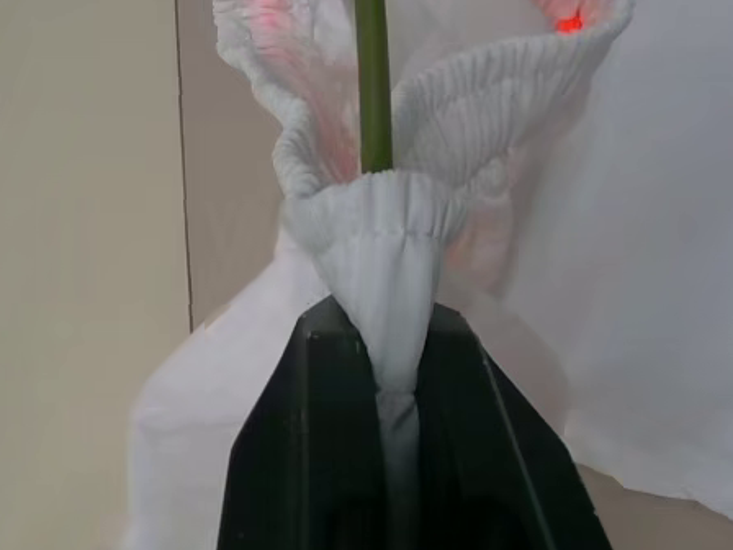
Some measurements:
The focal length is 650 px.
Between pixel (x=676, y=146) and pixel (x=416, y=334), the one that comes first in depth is pixel (x=416, y=334).
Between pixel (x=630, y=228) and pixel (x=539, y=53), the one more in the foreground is pixel (x=539, y=53).
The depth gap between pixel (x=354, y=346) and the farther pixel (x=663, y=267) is 124 mm.
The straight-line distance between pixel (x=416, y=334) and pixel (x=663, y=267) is 147 mm.
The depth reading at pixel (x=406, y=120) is 97 mm.
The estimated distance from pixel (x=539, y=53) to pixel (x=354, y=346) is 56 mm.
